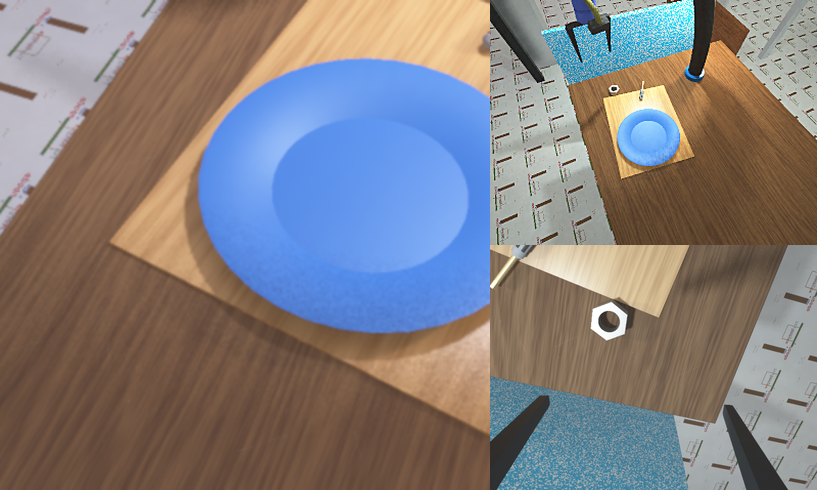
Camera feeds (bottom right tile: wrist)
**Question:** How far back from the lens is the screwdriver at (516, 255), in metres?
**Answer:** 0.291

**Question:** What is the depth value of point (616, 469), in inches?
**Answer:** 18.7

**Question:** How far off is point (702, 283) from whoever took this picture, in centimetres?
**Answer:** 32.5

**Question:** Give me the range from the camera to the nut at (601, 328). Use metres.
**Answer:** 0.326

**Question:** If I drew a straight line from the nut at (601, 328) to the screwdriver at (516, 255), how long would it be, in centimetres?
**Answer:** 11.4

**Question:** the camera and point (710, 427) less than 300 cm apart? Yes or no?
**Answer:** Yes.

